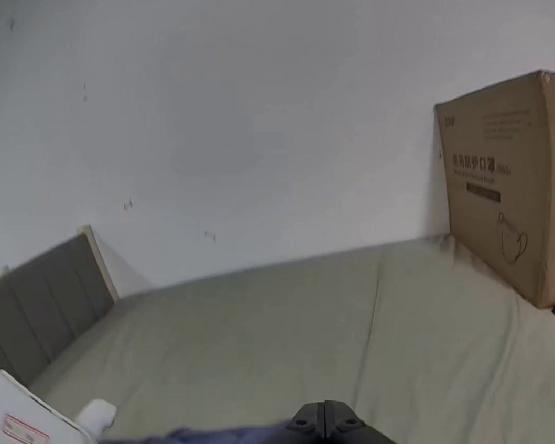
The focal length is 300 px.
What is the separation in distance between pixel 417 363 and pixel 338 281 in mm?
421

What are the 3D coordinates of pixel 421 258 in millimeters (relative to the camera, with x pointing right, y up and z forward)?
(445, -103, 846)

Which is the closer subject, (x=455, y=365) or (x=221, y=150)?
(x=455, y=365)

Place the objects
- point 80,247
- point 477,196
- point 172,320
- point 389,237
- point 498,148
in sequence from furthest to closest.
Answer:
1. point 80,247
2. point 389,237
3. point 172,320
4. point 477,196
5. point 498,148

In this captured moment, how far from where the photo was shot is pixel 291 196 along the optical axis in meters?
1.093

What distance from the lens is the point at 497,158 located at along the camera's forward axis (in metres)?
0.590

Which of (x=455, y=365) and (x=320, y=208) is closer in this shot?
(x=455, y=365)

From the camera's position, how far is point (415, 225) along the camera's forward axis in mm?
1043

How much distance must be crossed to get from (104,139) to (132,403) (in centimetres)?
107.3

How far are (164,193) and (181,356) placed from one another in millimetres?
709

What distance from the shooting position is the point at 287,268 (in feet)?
3.474

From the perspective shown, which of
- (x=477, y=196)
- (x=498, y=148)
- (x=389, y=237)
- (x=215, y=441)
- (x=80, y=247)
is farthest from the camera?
(x=80, y=247)

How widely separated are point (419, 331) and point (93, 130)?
141.9 cm

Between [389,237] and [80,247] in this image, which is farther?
[80,247]

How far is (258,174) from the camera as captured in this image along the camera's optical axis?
109.3 centimetres

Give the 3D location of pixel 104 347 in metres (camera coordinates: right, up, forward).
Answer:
(-0.579, -0.369, 0.810)

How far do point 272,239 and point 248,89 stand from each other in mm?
567

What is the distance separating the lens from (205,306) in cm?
91.3

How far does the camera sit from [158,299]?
3.637 feet

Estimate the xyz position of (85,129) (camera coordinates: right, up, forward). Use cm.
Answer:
(-86.3, 45.0, 115.1)

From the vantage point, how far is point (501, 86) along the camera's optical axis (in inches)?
19.73

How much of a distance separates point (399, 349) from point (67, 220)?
1.520m

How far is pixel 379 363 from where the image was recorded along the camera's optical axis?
17.80 inches
